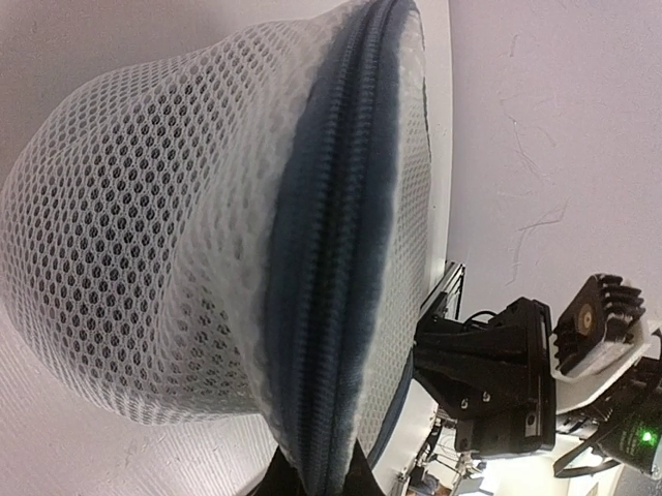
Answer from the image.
- what's the real distance the spot at pixel x=57, y=63 to the spot at pixel x=564, y=249
Answer in cm. A rough figure will do.
- 74 cm
- Distance from camera: which is greater, the spot at pixel x=329, y=143 or the spot at pixel x=605, y=396?
- the spot at pixel x=605, y=396
- farther from camera: the spot at pixel x=564, y=249 than the spot at pixel x=628, y=185? (Y/N)
- Y
- How far away does the spot at pixel x=476, y=407 sit from the point where this was shot (cm)? A rough figure will do.
- 19 cm
- Guess how far the spot at pixel x=93, y=433 is from the lens. Answer in cm. A rough figure will do.
- 15 cm
- quick q: the spot at pixel x=57, y=63 under 30 cm from the cam? (Y/N)
- Y
